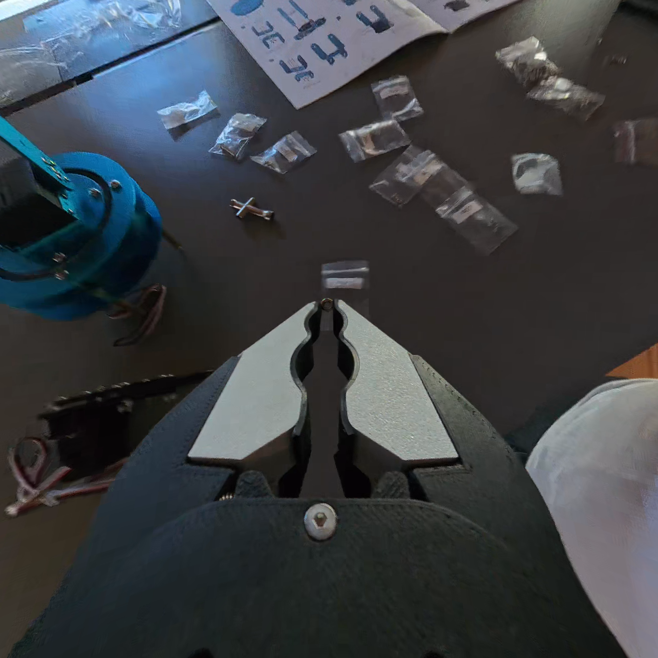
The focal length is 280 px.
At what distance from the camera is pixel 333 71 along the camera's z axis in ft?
1.039

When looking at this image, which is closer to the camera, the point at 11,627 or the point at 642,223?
the point at 11,627

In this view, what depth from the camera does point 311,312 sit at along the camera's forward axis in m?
0.122

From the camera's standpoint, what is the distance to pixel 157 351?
230 millimetres

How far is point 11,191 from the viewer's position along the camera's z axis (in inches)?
6.22

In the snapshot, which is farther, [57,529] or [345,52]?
[345,52]

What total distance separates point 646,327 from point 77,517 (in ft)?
1.415

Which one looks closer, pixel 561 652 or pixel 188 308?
pixel 561 652

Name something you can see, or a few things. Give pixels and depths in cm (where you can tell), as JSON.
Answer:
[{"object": "printed instruction sheet", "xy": [320, 64], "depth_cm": 32.4}, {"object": "dark table", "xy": [463, 320], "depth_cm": 21.5}, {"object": "small clear plastic bag", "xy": [344, 275]}, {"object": "small metal nut", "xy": [326, 303]}, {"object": "metal cross wrench", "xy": [251, 210], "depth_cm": 25.7}]

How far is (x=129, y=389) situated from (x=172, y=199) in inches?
7.83

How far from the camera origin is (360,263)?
23.9cm

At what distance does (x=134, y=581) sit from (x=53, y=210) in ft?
0.701

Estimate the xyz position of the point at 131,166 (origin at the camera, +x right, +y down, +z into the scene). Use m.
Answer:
(-0.214, -0.176, 0.300)

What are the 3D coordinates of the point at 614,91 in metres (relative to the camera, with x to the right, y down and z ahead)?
(0.282, -0.234, 0.272)

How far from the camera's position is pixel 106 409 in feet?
0.598

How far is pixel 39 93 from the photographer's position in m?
0.357

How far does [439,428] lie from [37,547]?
0.951 ft

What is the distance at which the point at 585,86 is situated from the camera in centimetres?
27.8
